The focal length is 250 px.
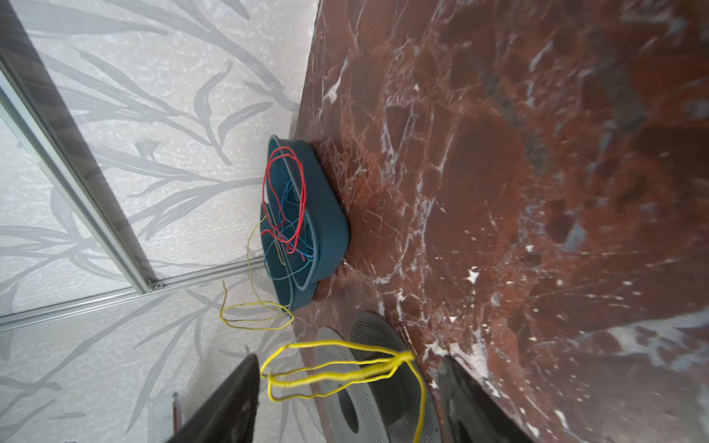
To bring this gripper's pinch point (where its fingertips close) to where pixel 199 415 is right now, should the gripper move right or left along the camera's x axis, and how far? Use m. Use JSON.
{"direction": "left", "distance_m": 0.038}

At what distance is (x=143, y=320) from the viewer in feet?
2.47

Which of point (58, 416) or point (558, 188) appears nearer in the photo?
point (558, 188)

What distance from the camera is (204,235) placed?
2.366 feet

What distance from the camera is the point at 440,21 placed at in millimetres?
201

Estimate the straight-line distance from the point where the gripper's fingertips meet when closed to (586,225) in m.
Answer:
0.16

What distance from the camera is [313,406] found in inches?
30.37

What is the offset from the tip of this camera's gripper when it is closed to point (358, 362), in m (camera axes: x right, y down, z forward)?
(0.016, 0.096, 0.187)

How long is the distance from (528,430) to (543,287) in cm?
11.0

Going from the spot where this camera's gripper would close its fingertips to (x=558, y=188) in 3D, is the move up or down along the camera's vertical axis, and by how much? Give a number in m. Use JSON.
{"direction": "up", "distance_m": 0.070}

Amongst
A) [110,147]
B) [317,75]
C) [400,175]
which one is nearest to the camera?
[400,175]

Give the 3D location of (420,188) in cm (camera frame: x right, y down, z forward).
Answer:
(7.4, -3.2, 24.7)

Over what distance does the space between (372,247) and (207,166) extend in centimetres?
42.7

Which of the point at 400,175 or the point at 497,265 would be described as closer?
the point at 497,265

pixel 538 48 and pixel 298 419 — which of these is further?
pixel 298 419

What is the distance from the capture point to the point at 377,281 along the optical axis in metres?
0.34

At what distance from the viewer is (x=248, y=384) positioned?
3.18 inches

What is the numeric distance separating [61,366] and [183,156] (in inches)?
25.19

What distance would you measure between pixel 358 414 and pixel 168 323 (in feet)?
2.41

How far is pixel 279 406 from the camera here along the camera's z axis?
2.448 feet

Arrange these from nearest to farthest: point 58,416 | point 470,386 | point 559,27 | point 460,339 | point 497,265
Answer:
point 470,386
point 559,27
point 497,265
point 460,339
point 58,416

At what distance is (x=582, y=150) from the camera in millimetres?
139

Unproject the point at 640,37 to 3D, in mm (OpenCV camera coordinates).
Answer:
(137, -81, 116)

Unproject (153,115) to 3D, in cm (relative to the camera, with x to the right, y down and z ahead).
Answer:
(-33.0, -17.3, 42.8)

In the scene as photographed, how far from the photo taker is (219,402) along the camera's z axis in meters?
0.07

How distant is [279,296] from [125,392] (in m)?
0.49

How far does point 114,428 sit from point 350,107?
0.90 metres
